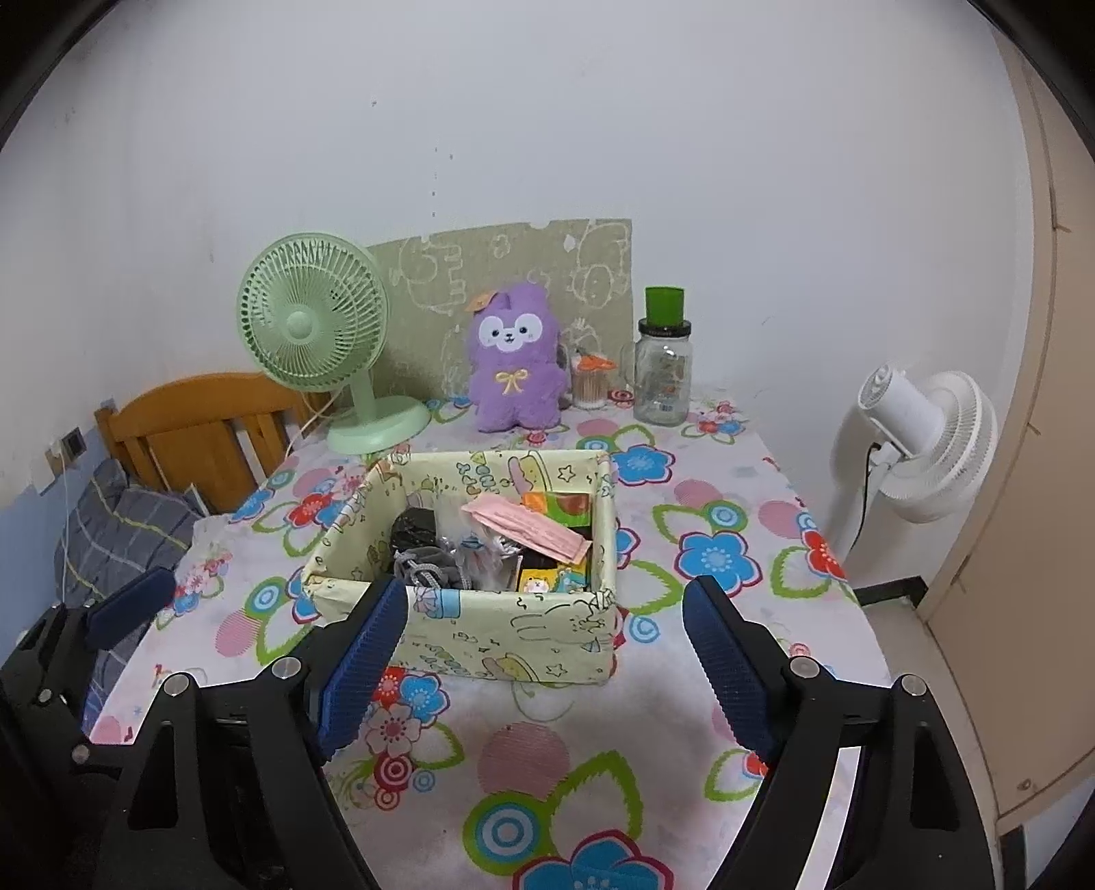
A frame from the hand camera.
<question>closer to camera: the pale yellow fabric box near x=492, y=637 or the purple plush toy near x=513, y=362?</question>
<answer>The pale yellow fabric box.</answer>
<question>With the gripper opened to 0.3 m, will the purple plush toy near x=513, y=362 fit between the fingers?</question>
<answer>Yes.</answer>
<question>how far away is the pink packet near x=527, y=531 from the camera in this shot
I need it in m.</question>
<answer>Approx. 0.289 m.</answer>
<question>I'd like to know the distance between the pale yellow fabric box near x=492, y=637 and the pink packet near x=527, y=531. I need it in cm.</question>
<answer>Approx. 8.2 cm.</answer>
